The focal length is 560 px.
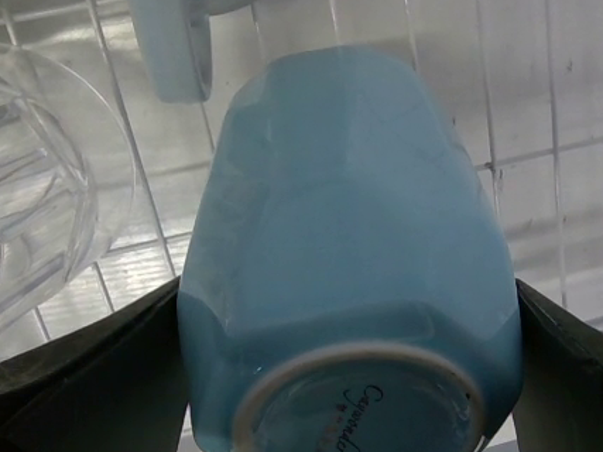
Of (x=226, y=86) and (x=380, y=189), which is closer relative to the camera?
(x=380, y=189)

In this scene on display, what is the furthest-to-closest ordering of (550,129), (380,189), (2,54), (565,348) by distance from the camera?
(550,129)
(2,54)
(380,189)
(565,348)

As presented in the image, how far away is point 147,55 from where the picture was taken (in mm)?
143

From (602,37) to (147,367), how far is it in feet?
0.786

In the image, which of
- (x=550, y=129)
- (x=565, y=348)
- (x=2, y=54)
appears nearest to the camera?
(x=565, y=348)

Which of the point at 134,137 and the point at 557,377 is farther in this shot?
the point at 134,137

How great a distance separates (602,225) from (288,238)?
22.3cm

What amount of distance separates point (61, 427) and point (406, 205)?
73 mm

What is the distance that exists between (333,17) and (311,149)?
12.1cm

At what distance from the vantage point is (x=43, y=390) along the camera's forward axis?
8.4 cm

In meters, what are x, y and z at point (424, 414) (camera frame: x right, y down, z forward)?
(0.023, 0.036, 0.103)

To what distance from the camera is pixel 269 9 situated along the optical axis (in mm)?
229

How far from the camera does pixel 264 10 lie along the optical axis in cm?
22.9

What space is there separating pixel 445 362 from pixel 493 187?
0.594ft

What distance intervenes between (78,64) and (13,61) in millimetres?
24

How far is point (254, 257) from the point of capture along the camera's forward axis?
0.363 feet

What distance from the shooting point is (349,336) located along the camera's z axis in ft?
0.323

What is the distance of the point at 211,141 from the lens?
0.246 metres

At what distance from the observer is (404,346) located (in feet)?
0.320

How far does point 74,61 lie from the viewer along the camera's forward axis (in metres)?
0.233

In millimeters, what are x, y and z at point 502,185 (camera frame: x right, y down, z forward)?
(98, -20, 260)

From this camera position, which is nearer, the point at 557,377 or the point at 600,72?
the point at 557,377

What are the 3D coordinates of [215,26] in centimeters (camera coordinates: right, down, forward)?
(-3.4, -8.1, 23.0)
